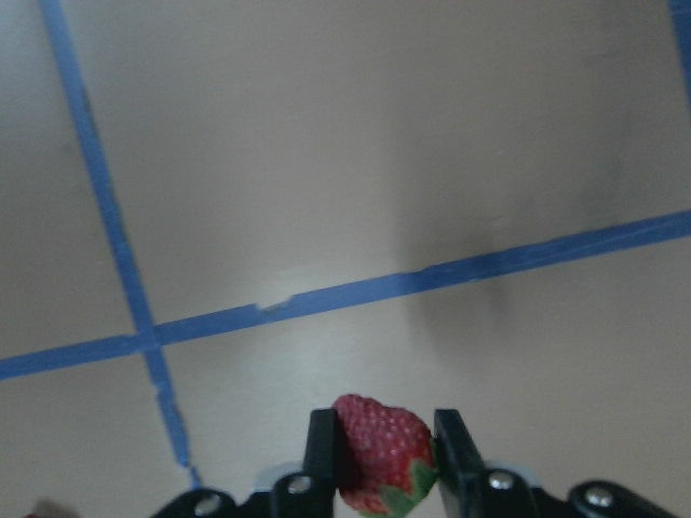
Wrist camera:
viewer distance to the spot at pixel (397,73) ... 197 mm
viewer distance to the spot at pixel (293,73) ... 202 mm
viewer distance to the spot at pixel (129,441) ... 236 mm
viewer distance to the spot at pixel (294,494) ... 109 mm
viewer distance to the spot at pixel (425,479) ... 138 mm
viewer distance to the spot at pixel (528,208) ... 198 mm
